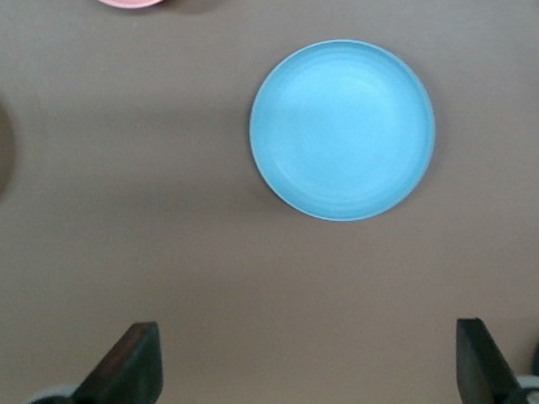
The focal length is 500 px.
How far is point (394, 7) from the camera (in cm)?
54.5
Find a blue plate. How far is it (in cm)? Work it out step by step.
Location: (342, 114)
Endpoints: (250, 130), (434, 130)
Apparent size = 434 - 250 = 184 px
Physical size ≈ 20.5 cm
Depth = focal length × physical size / apparent size = 500 × 20.5 / 184 = 55.7 cm
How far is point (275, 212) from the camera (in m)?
0.587
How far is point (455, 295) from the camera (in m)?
0.603
